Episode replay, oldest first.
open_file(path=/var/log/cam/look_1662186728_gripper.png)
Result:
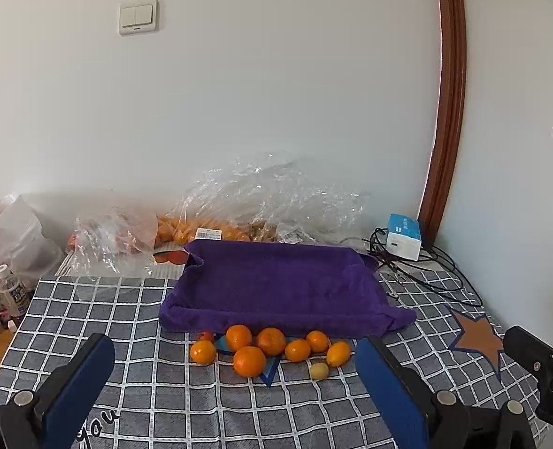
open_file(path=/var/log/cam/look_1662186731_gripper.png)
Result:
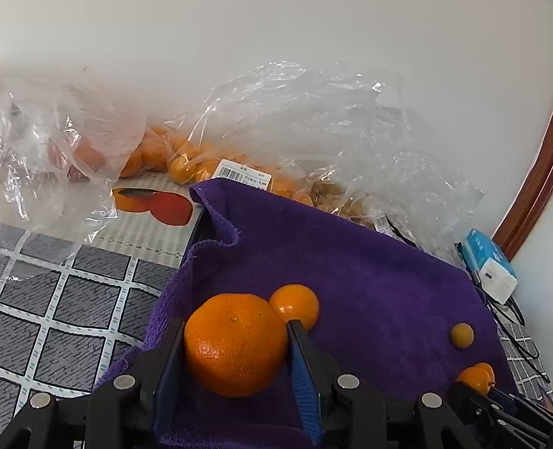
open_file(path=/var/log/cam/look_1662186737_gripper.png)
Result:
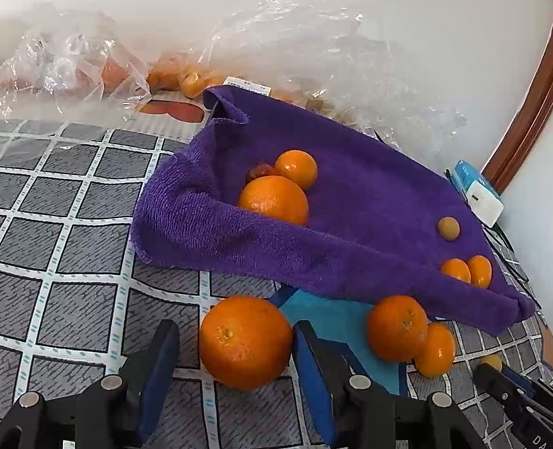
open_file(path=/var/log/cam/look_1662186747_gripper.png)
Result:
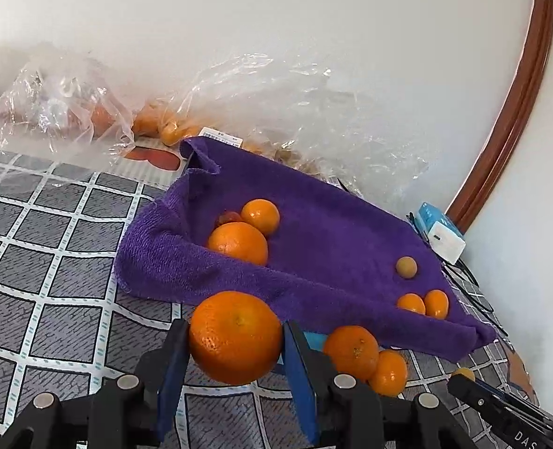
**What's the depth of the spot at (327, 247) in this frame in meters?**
Its depth is about 0.300 metres.

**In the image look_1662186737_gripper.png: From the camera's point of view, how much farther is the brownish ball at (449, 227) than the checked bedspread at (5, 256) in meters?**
It's 0.188 metres farther away.

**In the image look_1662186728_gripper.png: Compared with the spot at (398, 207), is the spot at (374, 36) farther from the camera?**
no

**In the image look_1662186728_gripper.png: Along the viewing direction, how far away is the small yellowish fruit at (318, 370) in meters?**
Estimated at 0.340 metres.

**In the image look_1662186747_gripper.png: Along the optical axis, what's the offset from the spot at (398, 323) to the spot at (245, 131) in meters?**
Estimated 0.187 metres.

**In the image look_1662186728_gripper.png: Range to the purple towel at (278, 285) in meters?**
About 0.510 metres from the camera.

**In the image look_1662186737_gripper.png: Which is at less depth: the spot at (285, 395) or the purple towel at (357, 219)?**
Looks like the spot at (285, 395).

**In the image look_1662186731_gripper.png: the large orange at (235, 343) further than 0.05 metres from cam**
yes

